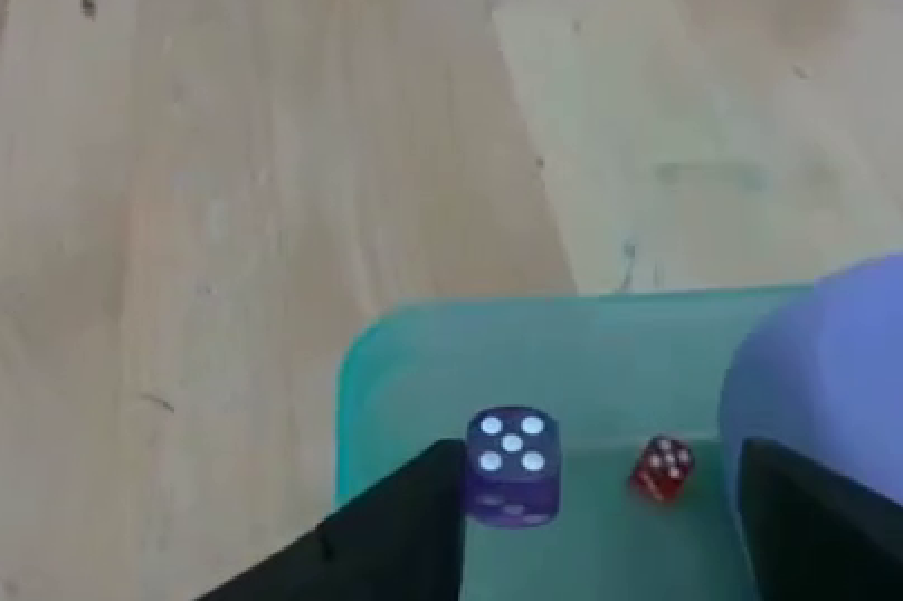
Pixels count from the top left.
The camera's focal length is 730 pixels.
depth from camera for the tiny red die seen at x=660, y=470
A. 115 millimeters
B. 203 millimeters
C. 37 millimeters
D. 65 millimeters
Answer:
B
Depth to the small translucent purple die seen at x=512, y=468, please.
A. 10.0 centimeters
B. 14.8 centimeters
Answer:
A
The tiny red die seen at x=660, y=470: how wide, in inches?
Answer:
0.6 inches
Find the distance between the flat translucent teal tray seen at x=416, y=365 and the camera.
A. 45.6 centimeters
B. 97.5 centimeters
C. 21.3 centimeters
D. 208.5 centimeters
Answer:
C
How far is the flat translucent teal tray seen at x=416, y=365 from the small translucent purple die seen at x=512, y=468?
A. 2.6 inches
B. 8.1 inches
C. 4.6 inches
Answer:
C
